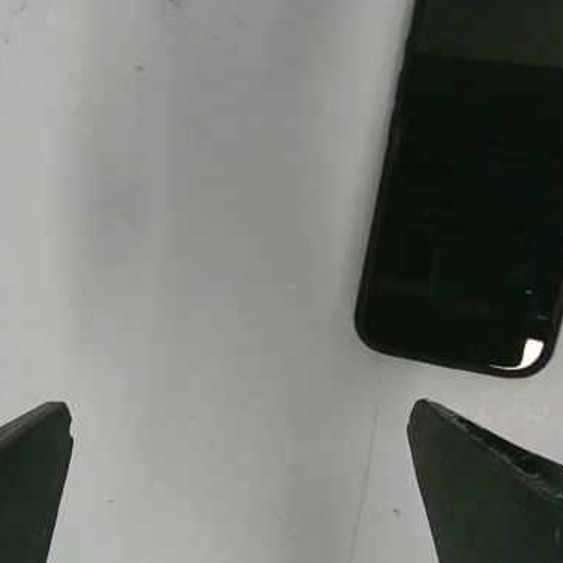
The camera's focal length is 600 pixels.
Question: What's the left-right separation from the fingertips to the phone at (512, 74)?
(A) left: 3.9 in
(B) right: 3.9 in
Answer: B

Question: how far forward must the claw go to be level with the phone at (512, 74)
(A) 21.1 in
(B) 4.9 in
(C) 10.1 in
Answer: B

